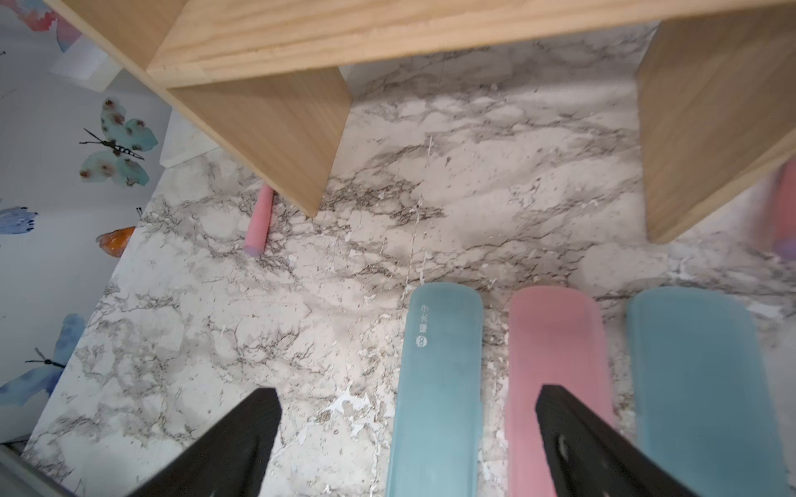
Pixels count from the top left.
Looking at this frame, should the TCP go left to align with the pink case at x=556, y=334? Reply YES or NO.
NO.

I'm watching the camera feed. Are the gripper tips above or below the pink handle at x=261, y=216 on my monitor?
Below.

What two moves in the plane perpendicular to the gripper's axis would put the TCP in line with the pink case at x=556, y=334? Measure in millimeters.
135 mm right and 84 mm down.

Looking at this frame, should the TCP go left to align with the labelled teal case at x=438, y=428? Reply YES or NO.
NO.

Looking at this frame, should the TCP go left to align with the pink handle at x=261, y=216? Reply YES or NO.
YES.

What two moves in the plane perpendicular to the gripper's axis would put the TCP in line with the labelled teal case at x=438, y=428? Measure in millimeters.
32 mm right and 154 mm down.

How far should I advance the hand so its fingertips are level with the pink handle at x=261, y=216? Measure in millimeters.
304 mm.

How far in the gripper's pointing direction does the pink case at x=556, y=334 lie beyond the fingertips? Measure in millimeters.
124 mm.

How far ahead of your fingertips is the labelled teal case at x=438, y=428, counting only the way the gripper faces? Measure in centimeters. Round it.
9 cm.

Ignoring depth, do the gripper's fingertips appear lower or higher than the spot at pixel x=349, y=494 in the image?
Higher.

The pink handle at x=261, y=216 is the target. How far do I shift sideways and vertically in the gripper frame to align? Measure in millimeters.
198 mm left and 51 mm down.

